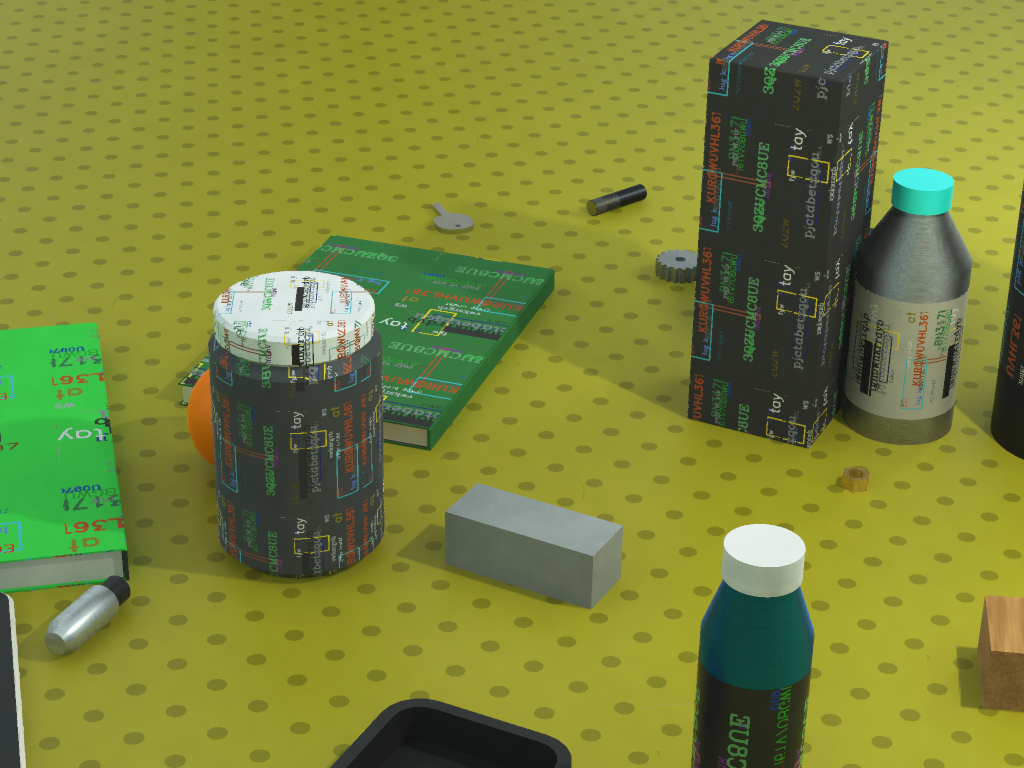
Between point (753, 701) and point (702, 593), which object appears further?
point (702, 593)

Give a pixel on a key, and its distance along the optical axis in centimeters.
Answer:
(451, 221), 135.5 centimeters

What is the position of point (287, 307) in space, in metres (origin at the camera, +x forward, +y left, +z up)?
(0.962, 0.100, 0.034)

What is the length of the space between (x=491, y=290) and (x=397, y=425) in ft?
0.540

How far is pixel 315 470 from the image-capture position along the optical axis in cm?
96.4

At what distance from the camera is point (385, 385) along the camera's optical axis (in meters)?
1.138

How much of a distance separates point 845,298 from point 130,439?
0.374 m

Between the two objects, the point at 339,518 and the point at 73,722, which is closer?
the point at 73,722

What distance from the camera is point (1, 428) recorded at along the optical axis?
1081mm

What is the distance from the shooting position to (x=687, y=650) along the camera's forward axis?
949mm

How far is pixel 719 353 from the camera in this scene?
1112 mm

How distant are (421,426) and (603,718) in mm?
243

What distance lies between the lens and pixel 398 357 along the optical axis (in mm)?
1167

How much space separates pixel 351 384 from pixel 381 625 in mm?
108

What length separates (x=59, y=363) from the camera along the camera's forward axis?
114.5 centimetres

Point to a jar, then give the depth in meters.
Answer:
(297, 423), 0.951 meters

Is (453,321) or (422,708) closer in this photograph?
(422,708)

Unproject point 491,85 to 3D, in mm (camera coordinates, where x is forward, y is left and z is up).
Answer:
(1588, 15, 219)

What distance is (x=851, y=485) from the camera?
1.072 metres
